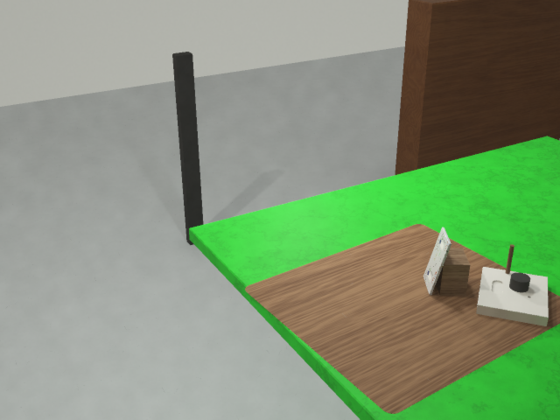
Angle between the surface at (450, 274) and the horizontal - 90 deg
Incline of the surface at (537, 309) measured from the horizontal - 0 deg
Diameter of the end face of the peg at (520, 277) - 0.032 metres
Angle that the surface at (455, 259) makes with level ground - 0 deg
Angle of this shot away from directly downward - 64 deg
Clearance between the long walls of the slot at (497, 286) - 0.019 metres
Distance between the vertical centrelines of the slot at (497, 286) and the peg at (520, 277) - 0.036 metres
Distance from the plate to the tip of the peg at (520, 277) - 0.021 metres
